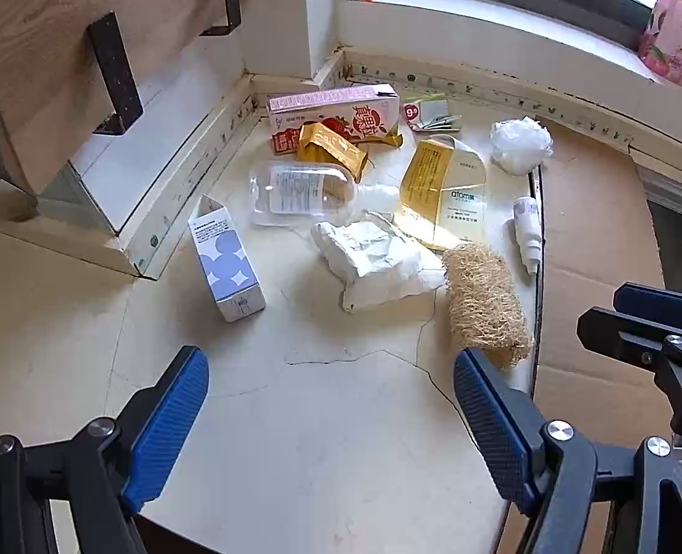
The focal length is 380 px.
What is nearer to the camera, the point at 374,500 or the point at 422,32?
the point at 374,500

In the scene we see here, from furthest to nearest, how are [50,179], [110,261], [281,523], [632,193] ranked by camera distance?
[632,193] > [110,261] > [281,523] > [50,179]

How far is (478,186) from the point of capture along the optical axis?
34.8 centimetres

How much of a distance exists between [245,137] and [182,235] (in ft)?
0.474

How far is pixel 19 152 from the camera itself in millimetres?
133

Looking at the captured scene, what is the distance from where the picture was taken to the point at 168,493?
8.48 inches

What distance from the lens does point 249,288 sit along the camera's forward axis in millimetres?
263

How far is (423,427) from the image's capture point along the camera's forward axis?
0.245 meters

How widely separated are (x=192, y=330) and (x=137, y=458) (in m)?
0.226

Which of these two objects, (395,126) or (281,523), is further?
(395,126)

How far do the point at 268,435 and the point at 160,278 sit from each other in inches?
6.47

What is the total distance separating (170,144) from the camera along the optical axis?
317 mm

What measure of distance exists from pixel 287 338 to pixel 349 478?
4.39 inches

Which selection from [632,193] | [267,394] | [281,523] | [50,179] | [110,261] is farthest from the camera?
[632,193]

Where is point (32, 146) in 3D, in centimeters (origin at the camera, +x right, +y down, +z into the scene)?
(-16.2, -6.6, 14.2)

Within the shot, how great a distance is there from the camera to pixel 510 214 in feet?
1.122

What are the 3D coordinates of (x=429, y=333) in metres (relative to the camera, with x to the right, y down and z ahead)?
(0.067, 0.043, 0.281)

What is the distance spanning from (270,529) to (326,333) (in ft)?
0.490

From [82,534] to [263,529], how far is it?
0.205m

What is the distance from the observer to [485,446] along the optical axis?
0.288 ft

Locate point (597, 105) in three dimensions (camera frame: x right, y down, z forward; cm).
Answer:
(35.8, -22.7, 39.6)

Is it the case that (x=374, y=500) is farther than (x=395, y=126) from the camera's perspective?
No

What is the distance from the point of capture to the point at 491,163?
381 millimetres
